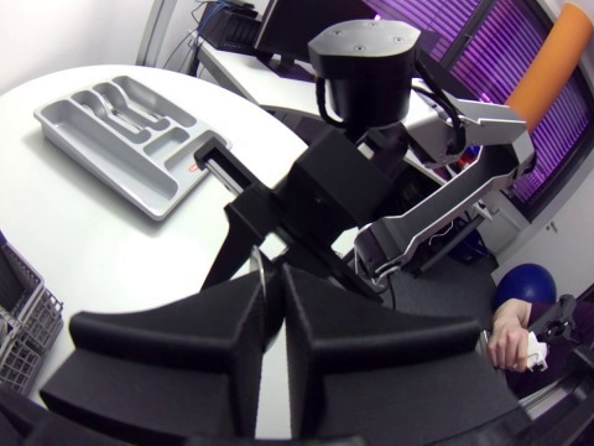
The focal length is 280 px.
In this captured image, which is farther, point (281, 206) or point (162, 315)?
point (281, 206)

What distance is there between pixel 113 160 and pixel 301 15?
3.330ft

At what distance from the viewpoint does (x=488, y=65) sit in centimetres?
181.5

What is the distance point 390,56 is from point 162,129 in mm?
535

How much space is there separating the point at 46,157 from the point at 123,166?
16.3cm

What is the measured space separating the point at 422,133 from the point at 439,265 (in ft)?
8.096

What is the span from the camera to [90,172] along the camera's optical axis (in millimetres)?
388

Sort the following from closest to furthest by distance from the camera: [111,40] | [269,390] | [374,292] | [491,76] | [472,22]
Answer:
1. [374,292]
2. [269,390]
3. [111,40]
4. [472,22]
5. [491,76]

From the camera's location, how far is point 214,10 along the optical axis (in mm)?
967

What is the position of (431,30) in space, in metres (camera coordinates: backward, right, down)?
(-1.775, 1.192, -1.597)

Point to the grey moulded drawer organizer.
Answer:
(120,130)

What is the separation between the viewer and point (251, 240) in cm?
16.0

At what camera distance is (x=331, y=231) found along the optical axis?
0.536ft

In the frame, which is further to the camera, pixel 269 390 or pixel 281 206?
pixel 269 390

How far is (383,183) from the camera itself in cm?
12.3

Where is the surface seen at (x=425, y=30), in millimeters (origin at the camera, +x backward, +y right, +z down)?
(-1740, 1104, -1550)

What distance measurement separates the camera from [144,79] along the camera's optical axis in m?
0.654

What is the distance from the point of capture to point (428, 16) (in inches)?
67.06
